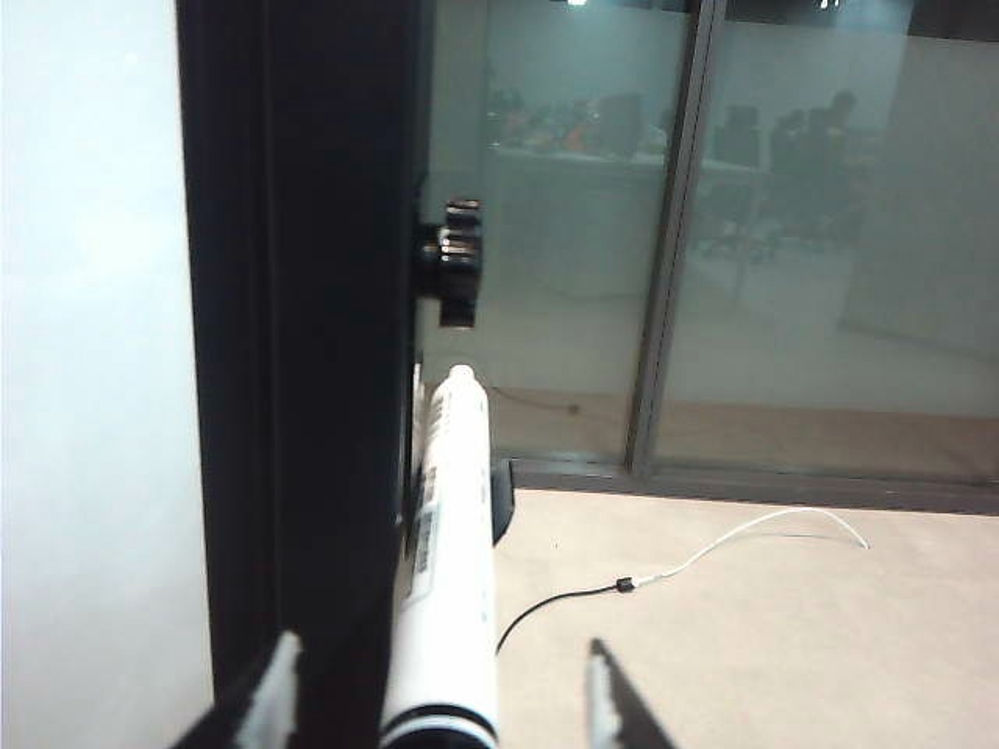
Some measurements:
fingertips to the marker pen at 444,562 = 20 mm.
